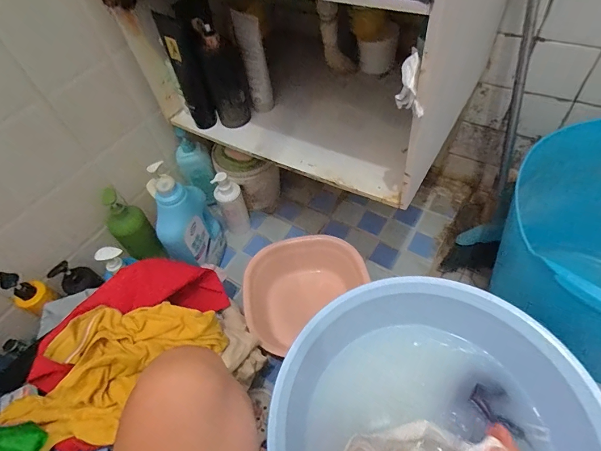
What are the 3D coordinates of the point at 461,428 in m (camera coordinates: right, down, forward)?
(0.226, 0.284, 0.492)

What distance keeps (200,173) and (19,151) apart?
1.275 ft

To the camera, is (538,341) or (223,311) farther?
(223,311)

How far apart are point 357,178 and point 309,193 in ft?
1.490

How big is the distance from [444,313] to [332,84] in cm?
54.1

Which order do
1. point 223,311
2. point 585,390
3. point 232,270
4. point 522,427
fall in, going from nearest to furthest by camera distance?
point 585,390 < point 522,427 < point 223,311 < point 232,270

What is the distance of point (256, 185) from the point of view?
946 mm

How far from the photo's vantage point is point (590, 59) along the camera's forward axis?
2.191 feet

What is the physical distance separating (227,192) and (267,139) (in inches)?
9.82

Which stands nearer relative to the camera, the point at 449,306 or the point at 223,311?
the point at 449,306

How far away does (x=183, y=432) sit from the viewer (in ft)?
1.127

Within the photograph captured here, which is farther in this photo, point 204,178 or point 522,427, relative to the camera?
point 204,178

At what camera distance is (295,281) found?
0.877 metres

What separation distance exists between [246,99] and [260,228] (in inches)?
15.50

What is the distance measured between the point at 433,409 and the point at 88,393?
0.515 m

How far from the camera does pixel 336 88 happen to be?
2.605 ft

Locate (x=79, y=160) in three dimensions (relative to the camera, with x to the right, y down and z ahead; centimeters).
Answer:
(-47.2, -13.9, 74.6)

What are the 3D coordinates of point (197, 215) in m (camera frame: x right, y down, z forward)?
(-0.236, -0.022, 0.806)

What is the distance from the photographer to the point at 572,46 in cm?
67.1

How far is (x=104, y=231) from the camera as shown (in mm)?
842

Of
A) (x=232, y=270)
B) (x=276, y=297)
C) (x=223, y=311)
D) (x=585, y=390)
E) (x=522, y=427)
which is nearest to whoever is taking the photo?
(x=585, y=390)

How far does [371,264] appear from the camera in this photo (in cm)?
91.9

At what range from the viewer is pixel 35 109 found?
651 mm
